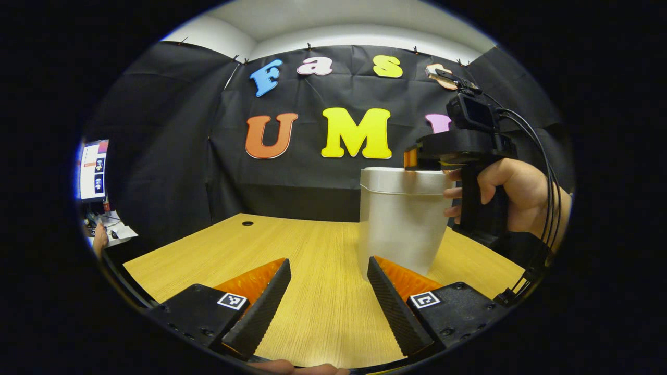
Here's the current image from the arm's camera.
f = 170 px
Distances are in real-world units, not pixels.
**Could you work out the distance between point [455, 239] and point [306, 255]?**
22.2 inches or so.

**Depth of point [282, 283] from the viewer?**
The camera is 4.5 inches from point [282, 283].

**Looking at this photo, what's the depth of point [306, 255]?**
17.0 inches from the camera.

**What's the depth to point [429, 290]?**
3.1 inches from the camera.

